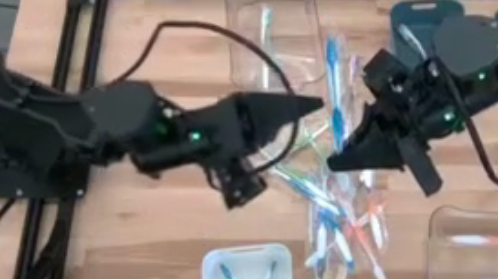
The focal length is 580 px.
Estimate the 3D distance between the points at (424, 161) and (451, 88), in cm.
9.7
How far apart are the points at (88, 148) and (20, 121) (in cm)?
30.2
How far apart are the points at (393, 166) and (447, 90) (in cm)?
10.1
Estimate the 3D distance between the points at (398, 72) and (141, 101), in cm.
24.7
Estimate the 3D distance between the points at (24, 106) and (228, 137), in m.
0.26
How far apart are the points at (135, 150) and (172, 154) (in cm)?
4.4
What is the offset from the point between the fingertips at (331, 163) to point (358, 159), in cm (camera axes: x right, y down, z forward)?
2.9, -0.6, -1.5
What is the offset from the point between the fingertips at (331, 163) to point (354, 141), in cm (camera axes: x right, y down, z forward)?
2.6, -2.4, -0.2
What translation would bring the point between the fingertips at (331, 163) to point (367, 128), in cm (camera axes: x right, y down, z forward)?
4.0, -3.8, -0.4
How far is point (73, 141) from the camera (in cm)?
62.2
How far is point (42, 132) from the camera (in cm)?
89.4
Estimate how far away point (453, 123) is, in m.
0.60
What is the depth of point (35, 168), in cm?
90.5
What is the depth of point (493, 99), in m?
0.60
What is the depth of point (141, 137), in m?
0.56
